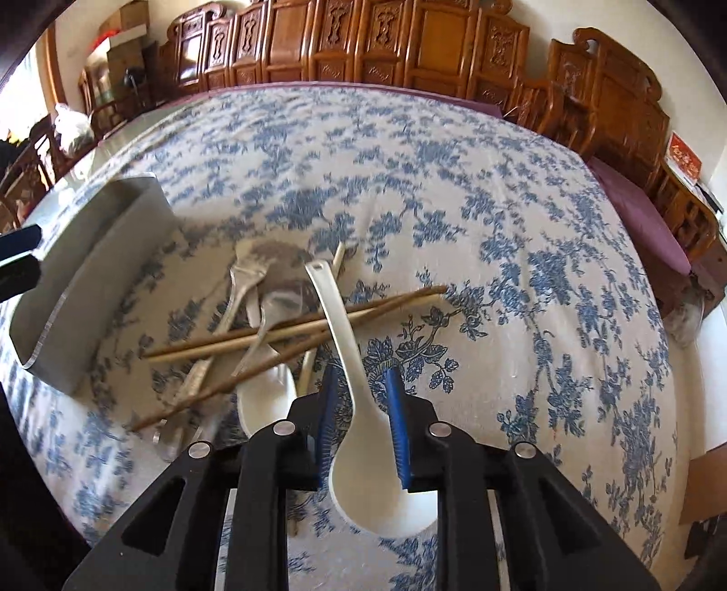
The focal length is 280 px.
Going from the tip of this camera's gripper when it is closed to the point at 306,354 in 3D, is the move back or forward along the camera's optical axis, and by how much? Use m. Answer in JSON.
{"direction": "forward", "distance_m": 0.028}

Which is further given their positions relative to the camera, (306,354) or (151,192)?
(151,192)

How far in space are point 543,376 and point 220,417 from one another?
20.4 cm

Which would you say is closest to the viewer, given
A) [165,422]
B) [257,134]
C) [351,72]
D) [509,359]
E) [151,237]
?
[165,422]

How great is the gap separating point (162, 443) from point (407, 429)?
0.148 meters

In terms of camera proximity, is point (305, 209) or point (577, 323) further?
point (305, 209)

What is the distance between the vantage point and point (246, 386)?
0.141 metres

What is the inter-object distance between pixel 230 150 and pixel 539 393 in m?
0.430

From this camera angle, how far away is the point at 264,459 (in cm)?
6.2

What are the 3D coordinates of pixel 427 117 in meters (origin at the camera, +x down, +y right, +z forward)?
(-0.323, 0.113, 0.391)

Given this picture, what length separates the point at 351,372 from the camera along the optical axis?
0.137 metres

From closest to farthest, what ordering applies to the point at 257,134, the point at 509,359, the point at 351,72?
1. the point at 509,359
2. the point at 257,134
3. the point at 351,72

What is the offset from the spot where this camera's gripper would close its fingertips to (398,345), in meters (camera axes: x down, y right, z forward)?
(-0.013, 0.021, 0.038)

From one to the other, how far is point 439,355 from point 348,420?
0.066 metres

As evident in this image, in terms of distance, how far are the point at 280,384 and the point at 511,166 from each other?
38.7 centimetres

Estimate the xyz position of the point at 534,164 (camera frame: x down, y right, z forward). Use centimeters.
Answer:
(-21.9, 26.6, 33.1)

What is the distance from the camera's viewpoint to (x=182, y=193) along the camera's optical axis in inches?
10.02

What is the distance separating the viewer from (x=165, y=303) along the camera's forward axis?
176 millimetres

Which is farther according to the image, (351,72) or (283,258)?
(351,72)

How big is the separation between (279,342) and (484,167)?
31.6 cm

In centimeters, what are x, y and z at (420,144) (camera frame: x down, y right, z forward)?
(-21.5, 7.7, 32.1)

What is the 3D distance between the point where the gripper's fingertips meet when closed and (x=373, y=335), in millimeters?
46

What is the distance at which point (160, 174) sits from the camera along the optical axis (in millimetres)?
289

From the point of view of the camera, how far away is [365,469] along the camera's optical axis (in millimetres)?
111

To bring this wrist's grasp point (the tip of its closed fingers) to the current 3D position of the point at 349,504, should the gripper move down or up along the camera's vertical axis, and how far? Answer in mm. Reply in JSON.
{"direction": "down", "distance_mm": 49}

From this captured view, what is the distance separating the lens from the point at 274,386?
14.3 centimetres

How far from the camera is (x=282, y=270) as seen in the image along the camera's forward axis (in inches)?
7.61
